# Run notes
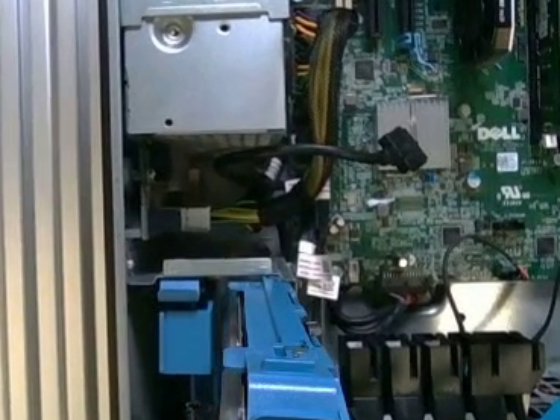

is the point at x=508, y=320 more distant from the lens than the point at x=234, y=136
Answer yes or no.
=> Yes.
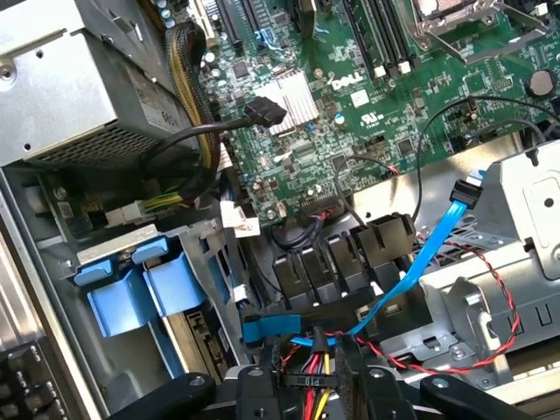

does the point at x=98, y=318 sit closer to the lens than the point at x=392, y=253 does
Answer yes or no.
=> Yes.
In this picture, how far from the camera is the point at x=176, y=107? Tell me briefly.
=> The point at x=176, y=107 is at a depth of 10.8in.
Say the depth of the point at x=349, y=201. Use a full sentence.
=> The estimated depth of the point at x=349, y=201 from the camera is 12.6in.
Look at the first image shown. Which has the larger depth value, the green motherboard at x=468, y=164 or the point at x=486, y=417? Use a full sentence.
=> In terms of distance to the camera, between the green motherboard at x=468, y=164 and the point at x=486, y=417 the larger belongs to the green motherboard at x=468, y=164.
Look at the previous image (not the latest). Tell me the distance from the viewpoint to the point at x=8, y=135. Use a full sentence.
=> From where the picture was taken, the point at x=8, y=135 is about 15.5in away.
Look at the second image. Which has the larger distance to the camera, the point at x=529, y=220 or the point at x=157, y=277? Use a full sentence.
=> Ranking the point at x=529, y=220 and the point at x=157, y=277 by depth, the farther comes out as the point at x=529, y=220.
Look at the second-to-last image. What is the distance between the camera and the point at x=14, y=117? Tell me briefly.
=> From the lens, the point at x=14, y=117 is about 15.5in away.
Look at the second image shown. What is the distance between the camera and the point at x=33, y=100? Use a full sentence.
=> Relative to the camera, the point at x=33, y=100 sits at a depth of 6.3in.
